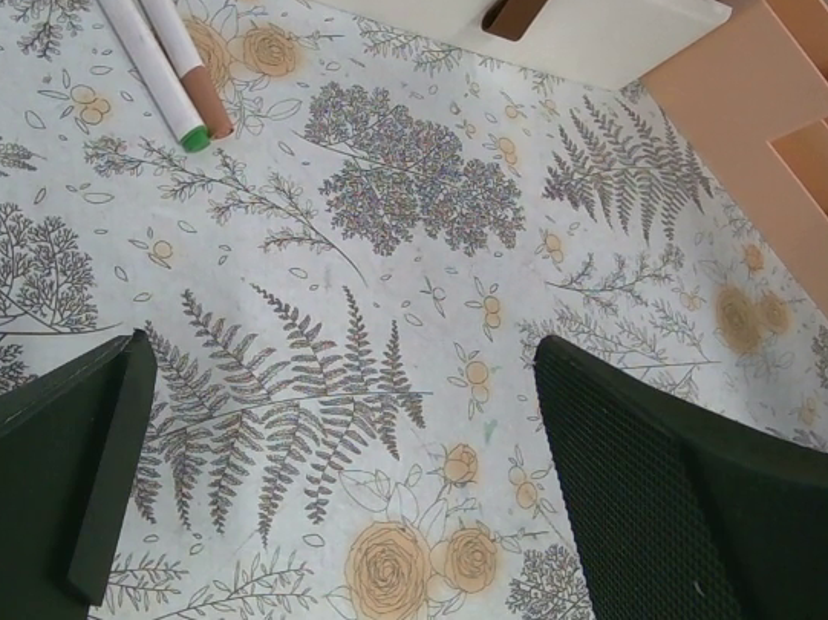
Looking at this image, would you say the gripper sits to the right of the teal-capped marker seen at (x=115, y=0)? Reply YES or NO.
YES
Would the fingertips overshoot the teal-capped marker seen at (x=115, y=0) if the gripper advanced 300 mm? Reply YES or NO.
YES
